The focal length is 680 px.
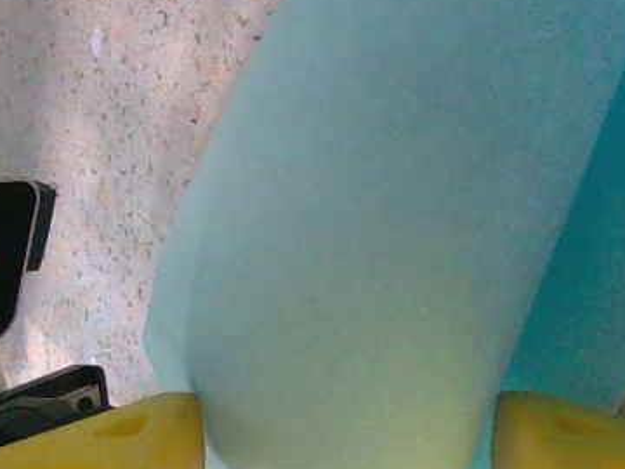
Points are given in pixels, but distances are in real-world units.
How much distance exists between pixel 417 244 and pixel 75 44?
173 millimetres

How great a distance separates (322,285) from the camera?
0.101 m

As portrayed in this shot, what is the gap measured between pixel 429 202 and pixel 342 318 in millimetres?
22

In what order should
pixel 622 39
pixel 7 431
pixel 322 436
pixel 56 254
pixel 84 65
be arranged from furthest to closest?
pixel 56 254 → pixel 84 65 → pixel 7 431 → pixel 322 436 → pixel 622 39

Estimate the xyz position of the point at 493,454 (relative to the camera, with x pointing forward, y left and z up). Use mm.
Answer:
(95, -25, -30)

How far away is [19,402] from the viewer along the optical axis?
0.599ft

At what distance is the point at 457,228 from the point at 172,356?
5.5 centimetres

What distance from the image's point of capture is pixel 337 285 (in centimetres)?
10.0

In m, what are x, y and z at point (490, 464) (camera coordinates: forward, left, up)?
(0.098, -0.025, -0.032)

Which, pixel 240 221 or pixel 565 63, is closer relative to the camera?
pixel 565 63

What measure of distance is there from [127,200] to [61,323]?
0.083m

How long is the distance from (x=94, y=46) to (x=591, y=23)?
0.171 metres

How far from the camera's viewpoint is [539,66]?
8.5 centimetres

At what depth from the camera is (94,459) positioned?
0.249ft

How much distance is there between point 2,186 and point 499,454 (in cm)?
11.7

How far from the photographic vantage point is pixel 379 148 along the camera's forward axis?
9.5 cm

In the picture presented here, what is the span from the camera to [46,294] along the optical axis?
0.277m

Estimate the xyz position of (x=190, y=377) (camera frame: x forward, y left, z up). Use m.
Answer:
(0.115, 0.020, -0.023)

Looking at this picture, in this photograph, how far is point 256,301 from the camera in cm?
10.6

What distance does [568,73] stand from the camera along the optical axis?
8.5cm

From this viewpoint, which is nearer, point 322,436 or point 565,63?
point 565,63

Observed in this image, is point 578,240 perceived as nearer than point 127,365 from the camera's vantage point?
Yes

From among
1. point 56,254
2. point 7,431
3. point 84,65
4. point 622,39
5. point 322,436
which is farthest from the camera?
point 56,254
